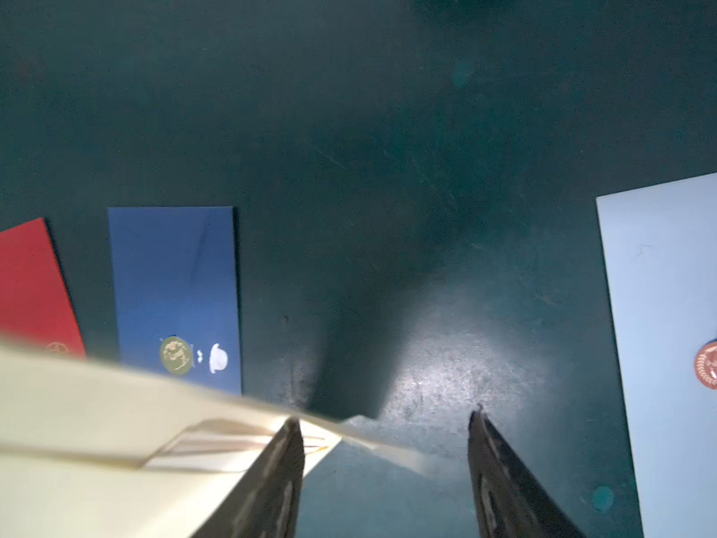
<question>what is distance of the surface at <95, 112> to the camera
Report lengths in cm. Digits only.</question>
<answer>25.6</answer>
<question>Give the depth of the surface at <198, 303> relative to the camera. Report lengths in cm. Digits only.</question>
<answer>25.2</answer>
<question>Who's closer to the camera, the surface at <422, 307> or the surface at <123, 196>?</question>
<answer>surface at <422, 307></answer>
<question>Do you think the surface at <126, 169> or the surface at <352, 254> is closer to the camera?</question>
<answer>surface at <352, 254></answer>
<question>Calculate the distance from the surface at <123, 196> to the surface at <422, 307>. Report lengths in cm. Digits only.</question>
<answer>25.4</answer>
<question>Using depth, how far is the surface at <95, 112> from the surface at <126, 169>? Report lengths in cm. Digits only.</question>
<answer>4.9</answer>
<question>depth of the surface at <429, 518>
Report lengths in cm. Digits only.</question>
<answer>22.8</answer>
